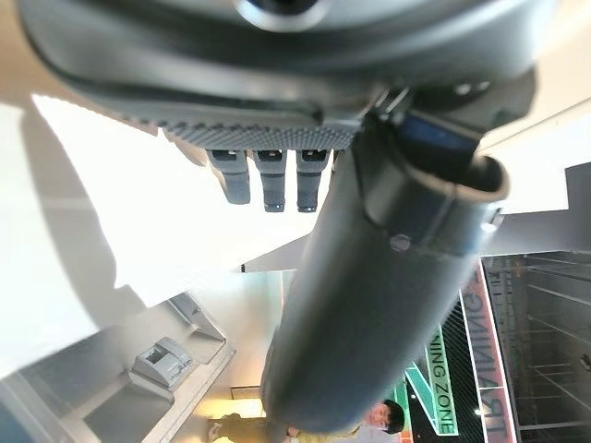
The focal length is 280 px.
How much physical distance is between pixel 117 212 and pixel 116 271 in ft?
0.086

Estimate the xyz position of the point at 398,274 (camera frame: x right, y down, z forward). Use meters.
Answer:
(0.020, 0.009, 0.060)

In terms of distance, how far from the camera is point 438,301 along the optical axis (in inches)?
2.49

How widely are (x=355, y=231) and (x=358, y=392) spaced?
4.6 cm

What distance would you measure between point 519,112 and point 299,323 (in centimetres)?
6.8

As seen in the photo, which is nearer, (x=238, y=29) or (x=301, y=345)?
(x=238, y=29)

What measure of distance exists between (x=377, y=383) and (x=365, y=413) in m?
0.016

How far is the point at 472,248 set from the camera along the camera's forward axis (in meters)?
0.057

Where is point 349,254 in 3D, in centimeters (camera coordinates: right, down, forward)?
(1.0, 0.5, 6.3)

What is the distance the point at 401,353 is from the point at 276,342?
39 mm

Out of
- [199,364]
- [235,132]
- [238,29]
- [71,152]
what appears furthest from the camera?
[199,364]

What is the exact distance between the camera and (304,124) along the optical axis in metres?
0.060

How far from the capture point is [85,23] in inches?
1.57

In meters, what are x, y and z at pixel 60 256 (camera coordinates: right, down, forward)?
(-0.085, 0.007, 0.098)

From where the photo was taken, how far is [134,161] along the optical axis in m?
0.128

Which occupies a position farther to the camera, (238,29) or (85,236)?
(85,236)

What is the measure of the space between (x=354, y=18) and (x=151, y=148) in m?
0.128

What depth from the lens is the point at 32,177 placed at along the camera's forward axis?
85 mm

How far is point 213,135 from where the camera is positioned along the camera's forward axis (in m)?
0.069

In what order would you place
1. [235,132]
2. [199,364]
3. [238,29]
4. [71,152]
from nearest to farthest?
1. [238,29]
2. [235,132]
3. [71,152]
4. [199,364]

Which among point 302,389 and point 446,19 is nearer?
point 446,19

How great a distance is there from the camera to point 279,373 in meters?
0.086

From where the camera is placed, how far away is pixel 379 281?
0.062 metres
